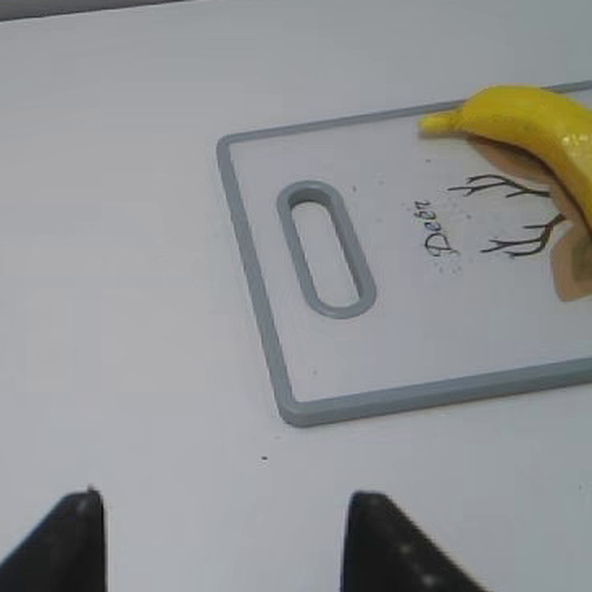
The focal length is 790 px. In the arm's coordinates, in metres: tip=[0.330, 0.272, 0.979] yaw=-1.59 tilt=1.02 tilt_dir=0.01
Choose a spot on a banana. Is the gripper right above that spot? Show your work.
Banana: pixel (550, 125)
Going straight down, the gripper lands: below the image
Gap right in the image ≈ 0.186 m
Gap up in the image ≈ 0.342 m
Image right, in the arm's axes = (cos(yaw), sin(yaw)) = (cos(-1.59), sin(-1.59)) = (-0.019, -1.000)
Image up, in the arm's axes = (-sin(yaw), cos(yaw)) = (1.000, -0.019)
Move = gap right · image right + gap up · image up = 0.186 · (-0.019, -1.000) + 0.342 · (1.000, -0.019) = (0.338, -0.192) m
New position = tip + move = (0.330, 0.272) + (0.338, -0.192) = (0.668, 0.080) m
Distance to move = √(0.338² + (-0.192)²) = 0.389 m
Lined up (within 0.02 m)? 0.389 ≥ 0.02, so no
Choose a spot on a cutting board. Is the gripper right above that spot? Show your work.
Cutting board: pixel (425, 270)
Going straight down, the gripper lands: below the image
Gap right in the image ≈ 0.106 m
Gap up in the image ≈ 0.257 m
Image right, in the arm's axes = (cos(yaw), sin(yaw)) = (cos(-1.59), sin(-1.59)) = (-0.019, -1.000)
Image up, in the arm's axes = (-sin(yaw), cos(yaw)) = (1.000, -0.019)
Move = gap right · image right + gap up · image up = 0.106 · (-0.019, -1.000) + 0.257 · (1.000, -0.019) = (0.255, -0.111) m
New position = tip + move = (0.330, 0.272) + (0.255, -0.111) = (0.585, 0.161) m
Distance to move = √(0.255² + (-0.111)²) = 0.278 m
Lined up (within 0.02 m)? 0.278 ≥ 0.02, so no
